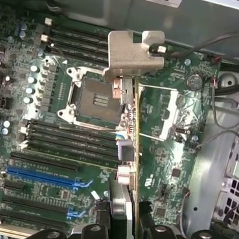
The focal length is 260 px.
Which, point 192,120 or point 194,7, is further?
point 192,120

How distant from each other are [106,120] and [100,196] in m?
0.103

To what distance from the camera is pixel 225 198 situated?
1.196ft

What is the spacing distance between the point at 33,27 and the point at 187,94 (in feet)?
0.711

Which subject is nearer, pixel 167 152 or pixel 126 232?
pixel 126 232

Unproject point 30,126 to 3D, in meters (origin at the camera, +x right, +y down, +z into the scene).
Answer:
(-0.115, 0.008, 0.325)

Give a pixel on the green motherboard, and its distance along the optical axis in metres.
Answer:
(50, 138), 0.330 metres

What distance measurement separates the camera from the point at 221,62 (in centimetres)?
35.7

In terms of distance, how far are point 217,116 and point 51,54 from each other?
9.44 inches

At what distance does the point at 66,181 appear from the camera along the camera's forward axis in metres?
0.333

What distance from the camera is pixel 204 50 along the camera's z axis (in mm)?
335

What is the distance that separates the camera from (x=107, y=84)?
1.094 ft

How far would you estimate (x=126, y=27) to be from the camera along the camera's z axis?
318mm

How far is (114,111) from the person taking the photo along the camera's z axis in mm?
334

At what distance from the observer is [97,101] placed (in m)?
0.333

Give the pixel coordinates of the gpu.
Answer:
(134,145)

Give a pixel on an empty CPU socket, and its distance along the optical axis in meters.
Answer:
(93,96), 0.332 meters

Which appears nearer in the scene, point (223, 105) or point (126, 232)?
point (126, 232)

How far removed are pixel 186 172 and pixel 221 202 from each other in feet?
0.260

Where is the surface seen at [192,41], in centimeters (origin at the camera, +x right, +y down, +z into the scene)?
(8.8, -9.3, 31.7)
